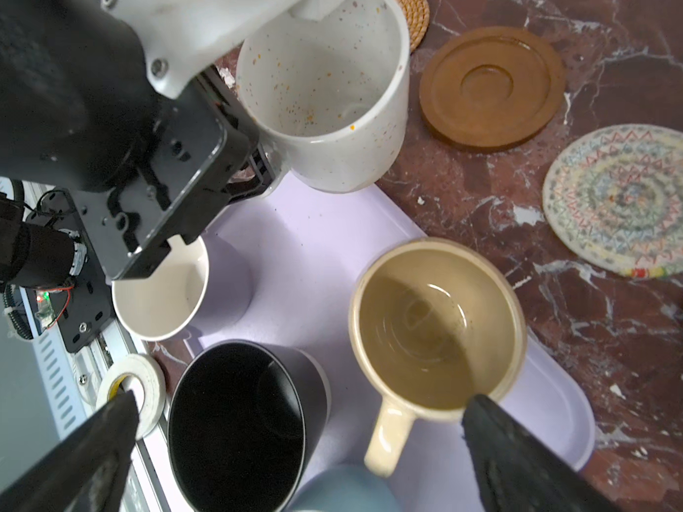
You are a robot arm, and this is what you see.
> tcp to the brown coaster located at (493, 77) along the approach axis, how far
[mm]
249 mm
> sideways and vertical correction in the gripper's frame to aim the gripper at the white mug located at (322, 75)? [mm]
right: 17 mm, up: 67 mm
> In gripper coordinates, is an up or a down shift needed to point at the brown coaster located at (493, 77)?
up
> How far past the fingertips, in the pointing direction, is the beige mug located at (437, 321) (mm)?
130 mm
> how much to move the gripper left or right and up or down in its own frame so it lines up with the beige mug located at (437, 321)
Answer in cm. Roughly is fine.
right: 10 cm, down: 9 cm
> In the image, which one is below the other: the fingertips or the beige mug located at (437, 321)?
the fingertips
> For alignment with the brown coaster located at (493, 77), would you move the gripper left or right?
right
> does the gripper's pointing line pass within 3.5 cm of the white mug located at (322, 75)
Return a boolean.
false
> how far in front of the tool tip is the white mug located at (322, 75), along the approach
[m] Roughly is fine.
0.19 m
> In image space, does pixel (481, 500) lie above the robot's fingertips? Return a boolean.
false
